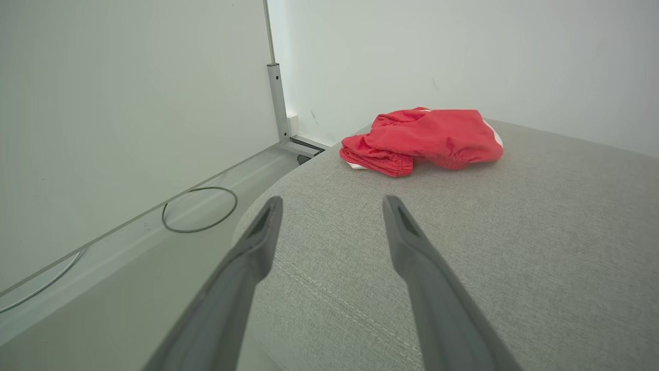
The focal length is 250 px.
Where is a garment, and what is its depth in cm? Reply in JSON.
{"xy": [445, 137], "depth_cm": 28.1}
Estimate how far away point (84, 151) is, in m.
0.55
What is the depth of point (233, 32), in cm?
73.2
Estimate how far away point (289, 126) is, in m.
1.00
